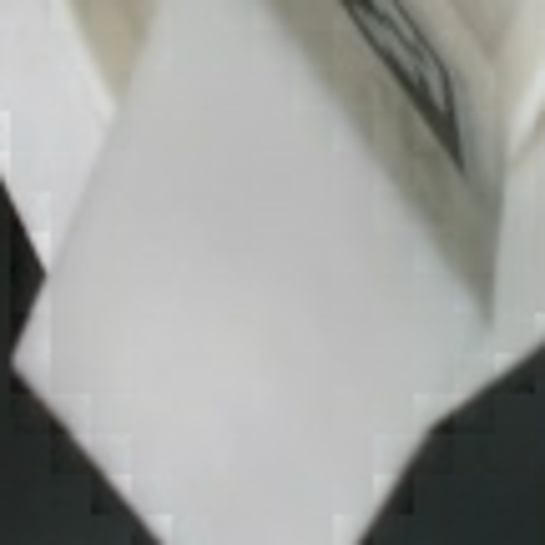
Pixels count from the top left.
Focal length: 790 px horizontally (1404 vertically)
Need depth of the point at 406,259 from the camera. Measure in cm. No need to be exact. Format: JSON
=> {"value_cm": 8}
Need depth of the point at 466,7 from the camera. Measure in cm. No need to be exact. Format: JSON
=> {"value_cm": 16}
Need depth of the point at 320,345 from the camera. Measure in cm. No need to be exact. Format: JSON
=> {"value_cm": 8}
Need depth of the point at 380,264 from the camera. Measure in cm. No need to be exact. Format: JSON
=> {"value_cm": 8}
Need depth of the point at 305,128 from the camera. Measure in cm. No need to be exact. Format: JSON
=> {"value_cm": 8}
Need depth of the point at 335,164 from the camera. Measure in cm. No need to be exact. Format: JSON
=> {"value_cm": 8}
